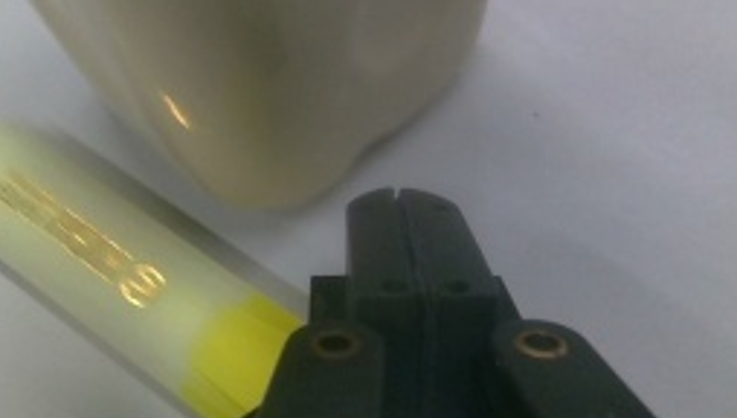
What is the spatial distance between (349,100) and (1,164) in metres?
0.080

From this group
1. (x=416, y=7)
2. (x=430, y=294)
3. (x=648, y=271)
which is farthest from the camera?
(x=648, y=271)

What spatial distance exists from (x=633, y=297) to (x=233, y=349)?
0.080 meters

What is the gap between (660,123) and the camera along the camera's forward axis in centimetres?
14.9

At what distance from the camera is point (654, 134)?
148mm

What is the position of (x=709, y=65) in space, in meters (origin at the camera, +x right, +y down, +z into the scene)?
(0.083, -0.035, 0.157)

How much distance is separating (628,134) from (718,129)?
0.067 feet

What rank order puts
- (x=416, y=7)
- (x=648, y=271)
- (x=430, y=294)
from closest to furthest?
(x=430, y=294)
(x=416, y=7)
(x=648, y=271)

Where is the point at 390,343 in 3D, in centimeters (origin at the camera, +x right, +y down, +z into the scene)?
(0.3, 1.7, 7.8)

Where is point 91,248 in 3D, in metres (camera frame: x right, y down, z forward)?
(-0.056, 0.008, 0.124)

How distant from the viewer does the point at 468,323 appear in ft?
0.258

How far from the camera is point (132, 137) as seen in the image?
0.505 ft

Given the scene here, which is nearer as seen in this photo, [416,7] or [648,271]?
[416,7]

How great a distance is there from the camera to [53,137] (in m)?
0.155

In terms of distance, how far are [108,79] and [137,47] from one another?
0.126ft

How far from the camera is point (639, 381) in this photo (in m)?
0.122

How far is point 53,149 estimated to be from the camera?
0.463 feet

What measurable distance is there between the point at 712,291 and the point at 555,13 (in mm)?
80

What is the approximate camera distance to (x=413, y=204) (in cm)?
10.8

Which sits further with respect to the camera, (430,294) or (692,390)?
(692,390)

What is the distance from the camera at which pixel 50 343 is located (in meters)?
0.130

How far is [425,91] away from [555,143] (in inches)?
1.34

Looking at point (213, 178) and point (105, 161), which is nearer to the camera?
point (213, 178)
